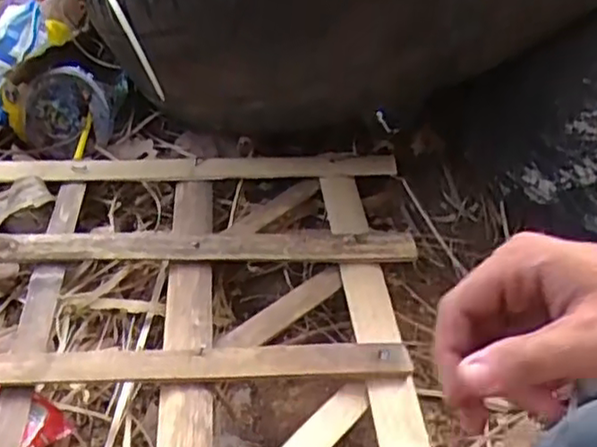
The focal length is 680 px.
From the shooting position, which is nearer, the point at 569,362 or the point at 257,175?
the point at 569,362

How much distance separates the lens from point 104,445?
0.44 metres

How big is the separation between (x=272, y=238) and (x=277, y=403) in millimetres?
125

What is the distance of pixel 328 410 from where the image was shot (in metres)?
0.43

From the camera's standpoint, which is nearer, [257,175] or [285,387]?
[285,387]

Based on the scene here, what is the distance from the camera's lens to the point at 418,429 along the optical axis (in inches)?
16.43

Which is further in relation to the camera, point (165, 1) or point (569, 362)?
point (165, 1)

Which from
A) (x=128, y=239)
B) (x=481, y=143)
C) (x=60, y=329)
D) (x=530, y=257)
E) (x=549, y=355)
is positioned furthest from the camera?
(x=481, y=143)

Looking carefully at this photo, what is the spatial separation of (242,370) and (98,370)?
0.295 feet

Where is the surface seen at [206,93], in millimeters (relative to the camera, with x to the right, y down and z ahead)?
(-79, -111, 567)

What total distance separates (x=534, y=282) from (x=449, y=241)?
31.7 cm

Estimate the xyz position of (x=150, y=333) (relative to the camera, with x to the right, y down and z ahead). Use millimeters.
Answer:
(-111, 82, 505)

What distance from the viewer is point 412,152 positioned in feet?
2.33

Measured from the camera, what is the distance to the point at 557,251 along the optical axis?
30.1 cm

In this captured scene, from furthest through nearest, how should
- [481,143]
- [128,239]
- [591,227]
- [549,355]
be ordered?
[481,143], [591,227], [128,239], [549,355]

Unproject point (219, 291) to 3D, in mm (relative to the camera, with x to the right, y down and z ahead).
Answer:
(-62, 53, 529)

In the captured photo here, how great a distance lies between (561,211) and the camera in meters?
0.59

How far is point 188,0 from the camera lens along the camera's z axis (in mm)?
508

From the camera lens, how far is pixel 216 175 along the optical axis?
2.007ft

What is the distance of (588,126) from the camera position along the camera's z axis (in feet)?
1.78

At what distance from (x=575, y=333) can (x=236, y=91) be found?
35.5 centimetres

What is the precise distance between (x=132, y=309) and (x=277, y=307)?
10.8 centimetres

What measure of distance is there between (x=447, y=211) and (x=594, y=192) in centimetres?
13.9
